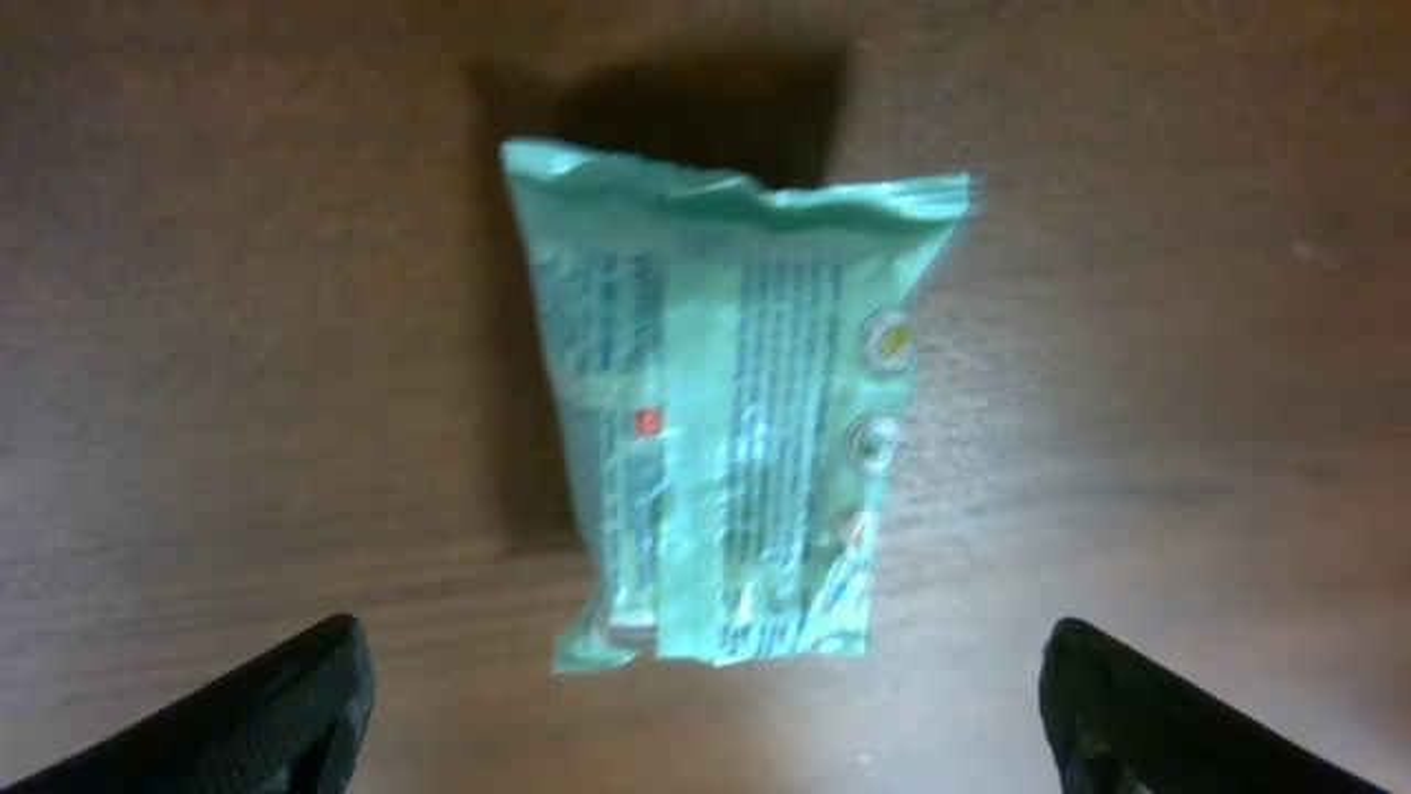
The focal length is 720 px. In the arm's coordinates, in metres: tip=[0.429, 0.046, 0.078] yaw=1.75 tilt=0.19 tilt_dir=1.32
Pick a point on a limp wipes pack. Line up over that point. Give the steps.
Limp wipes pack: at (728, 287)
Going straight down, the gripper lands at: (657, 459)
Error right in the image ~ 0.013 m
Error up in the image ~ 0.032 m
Image right, in the arm's axes = (cos(yaw), sin(yaw)) = (cos(1.75), sin(1.75)) = (-0.178, 0.984)
Image up, in the arm's axes = (-sin(yaw), cos(yaw)) = (-0.984, -0.178)
Move = error right * image right + error up * image up = 0.013 * (-0.178, 0.984) + 0.032 * (-0.984, -0.178) = (-0.034, 0.007) m
Goal = tip + move = (0.429, 0.046) + (-0.034, 0.007) = (0.395, 0.053) m
Distance to move = sqrt((-0.034)**2 + 0.007**2) = 0.035 m
Already lined up (within 0.02 m)? 0.035 >= 0.02, so no
